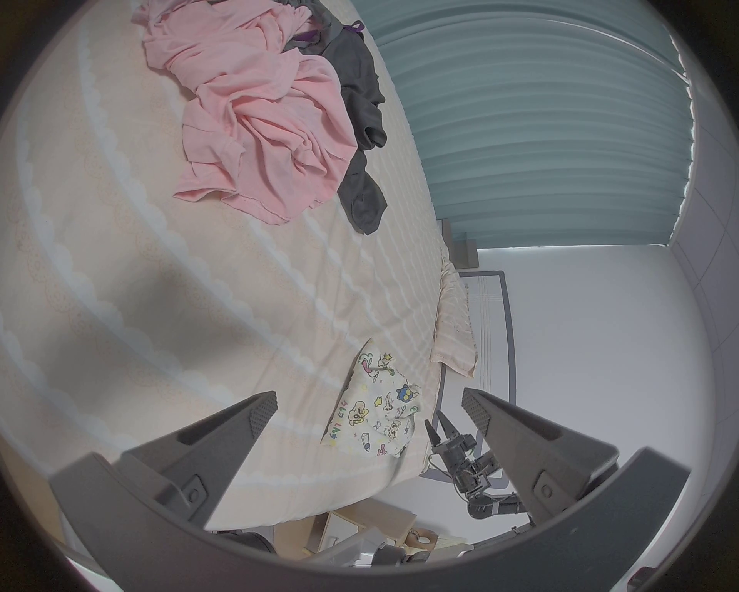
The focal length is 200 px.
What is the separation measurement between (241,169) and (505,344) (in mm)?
1426

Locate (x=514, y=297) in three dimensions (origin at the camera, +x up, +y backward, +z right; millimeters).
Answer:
(-10, -1261, 1065)

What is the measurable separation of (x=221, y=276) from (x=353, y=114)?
0.965 feet

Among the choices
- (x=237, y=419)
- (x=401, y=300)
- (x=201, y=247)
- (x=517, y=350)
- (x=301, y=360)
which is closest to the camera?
(x=237, y=419)

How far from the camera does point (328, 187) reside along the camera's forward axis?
26.3 centimetres

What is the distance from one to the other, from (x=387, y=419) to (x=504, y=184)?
1.63 metres

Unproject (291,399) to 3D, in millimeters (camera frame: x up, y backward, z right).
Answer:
(-125, -218, -93)

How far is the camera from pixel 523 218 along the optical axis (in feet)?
4.30

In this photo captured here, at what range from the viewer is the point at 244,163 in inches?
5.86

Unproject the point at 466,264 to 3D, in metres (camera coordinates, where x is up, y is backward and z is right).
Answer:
(0.274, -1.590, 0.833)

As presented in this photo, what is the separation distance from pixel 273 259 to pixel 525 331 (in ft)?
4.75

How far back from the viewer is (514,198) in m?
1.21

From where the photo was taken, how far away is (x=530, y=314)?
1.13 m

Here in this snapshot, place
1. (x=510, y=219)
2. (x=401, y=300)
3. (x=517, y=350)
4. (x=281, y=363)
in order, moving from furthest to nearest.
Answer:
(x=510, y=219), (x=517, y=350), (x=401, y=300), (x=281, y=363)

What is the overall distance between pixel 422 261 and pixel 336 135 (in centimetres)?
62.5

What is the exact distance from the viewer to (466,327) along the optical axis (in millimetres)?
1170

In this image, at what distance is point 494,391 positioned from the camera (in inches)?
37.55

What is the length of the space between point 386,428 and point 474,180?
62.15 inches

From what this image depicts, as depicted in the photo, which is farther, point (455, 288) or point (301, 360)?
point (455, 288)

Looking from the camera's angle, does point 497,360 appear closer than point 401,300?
No

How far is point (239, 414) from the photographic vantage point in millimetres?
63

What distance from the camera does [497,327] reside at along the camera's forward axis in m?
1.19
